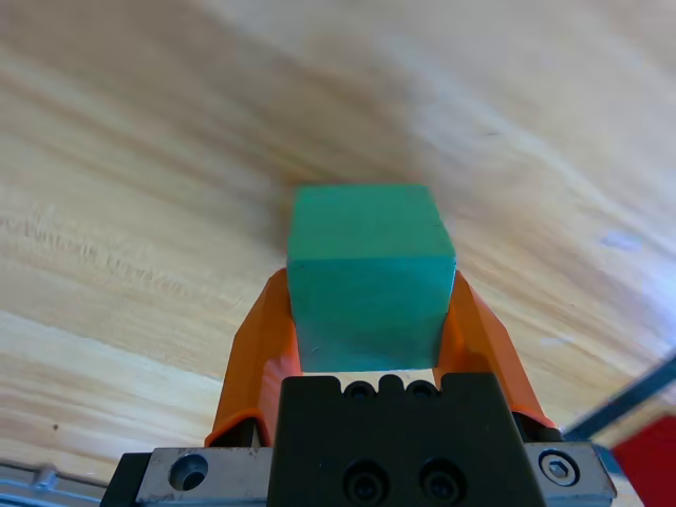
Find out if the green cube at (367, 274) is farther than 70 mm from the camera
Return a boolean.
True
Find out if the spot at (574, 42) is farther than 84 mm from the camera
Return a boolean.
True
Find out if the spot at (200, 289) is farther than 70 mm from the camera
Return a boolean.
True
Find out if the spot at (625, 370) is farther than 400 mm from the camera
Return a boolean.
False
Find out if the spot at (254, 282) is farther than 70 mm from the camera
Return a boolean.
True
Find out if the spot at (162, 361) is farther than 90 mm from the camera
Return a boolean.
True
